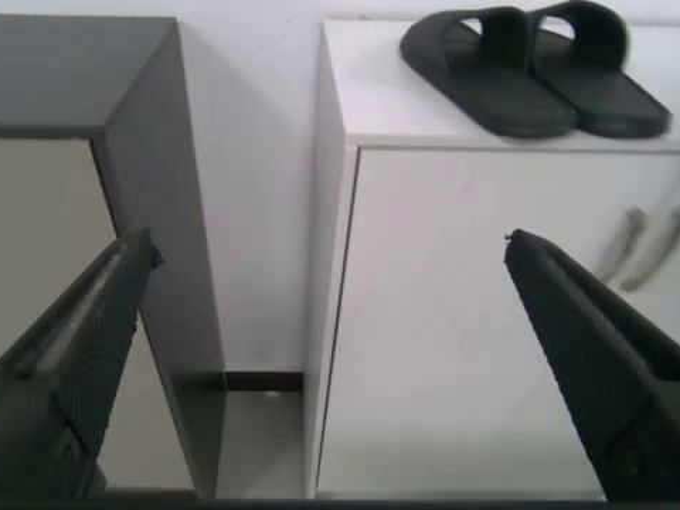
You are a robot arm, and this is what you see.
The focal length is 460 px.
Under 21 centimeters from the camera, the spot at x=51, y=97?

No

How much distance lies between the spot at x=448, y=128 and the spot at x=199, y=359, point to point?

Roughly 0.40 meters in a straight line.

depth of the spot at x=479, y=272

Roughly 0.34 meters from the viewpoint.

